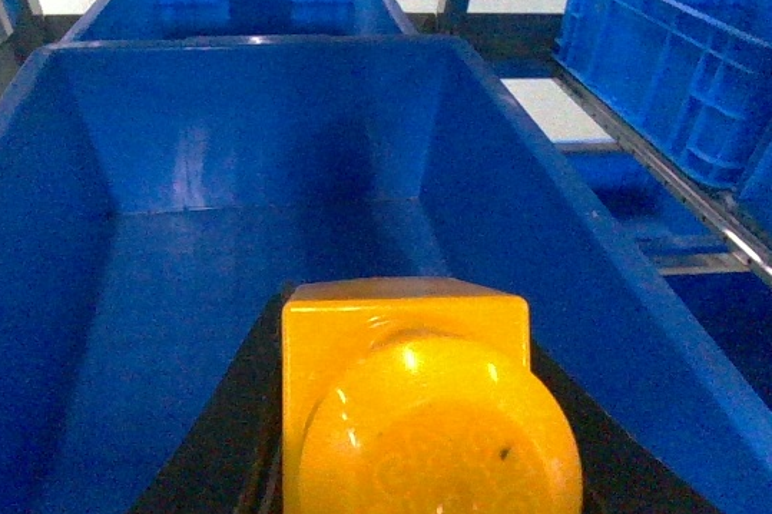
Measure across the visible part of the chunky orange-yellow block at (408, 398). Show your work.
True size ≈ 3.1 cm
Endpoints: (284, 398), (553, 398)
Size in pixels = 553 − 284 = 269 px
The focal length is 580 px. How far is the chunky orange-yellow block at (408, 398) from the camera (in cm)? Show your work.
Distance = focal length × true size ÷ size in pixels = 580 × 3.1 ÷ 269 = 6.7 cm
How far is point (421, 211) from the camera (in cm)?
57.0
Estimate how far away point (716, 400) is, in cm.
22.0
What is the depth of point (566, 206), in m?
0.322
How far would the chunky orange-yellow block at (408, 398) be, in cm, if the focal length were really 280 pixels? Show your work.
Distance = focal length × true size ÷ size in pixels = 280 × 3.1 ÷ 269 = 3.2 cm
